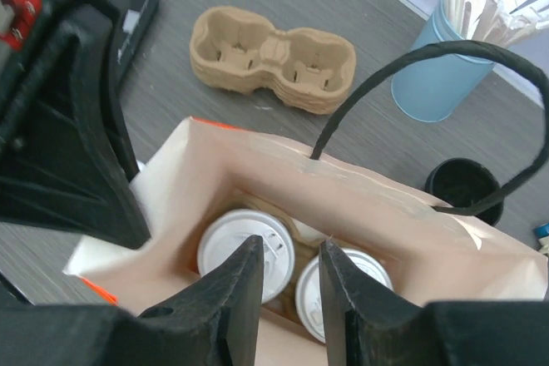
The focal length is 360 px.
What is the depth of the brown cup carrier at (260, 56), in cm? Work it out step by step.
Physical size: about 21.2 cm
Endpoints: (191, 38), (352, 81)
Apparent size = sqrt((352 - 191)^2 + (81 - 38)^2) = 167 px
Distance from the camera = focal length * physical size / apparent size = 360 * 21.2 / 167 = 45.7 cm
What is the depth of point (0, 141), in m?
0.135
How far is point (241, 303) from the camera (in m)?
0.095
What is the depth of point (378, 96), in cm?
55.2
